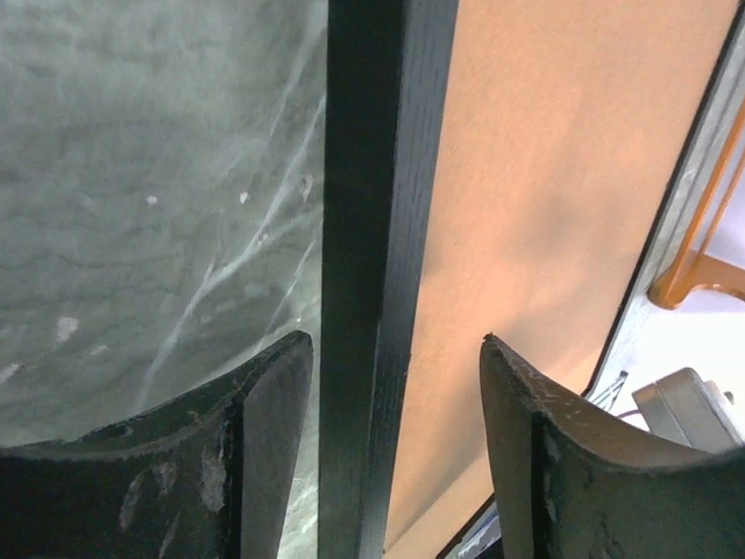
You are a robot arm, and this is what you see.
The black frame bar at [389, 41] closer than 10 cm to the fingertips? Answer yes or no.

Yes

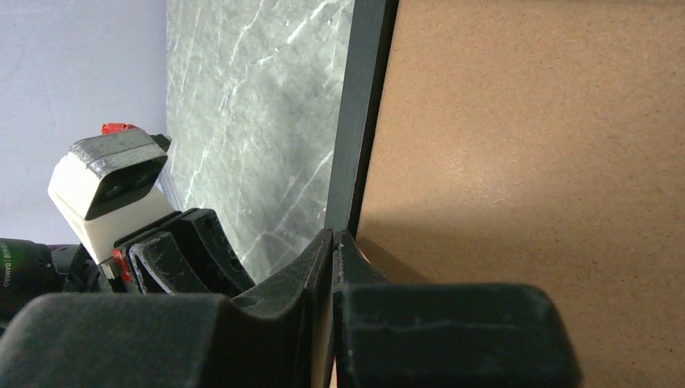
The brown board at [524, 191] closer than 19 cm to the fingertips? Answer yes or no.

Yes

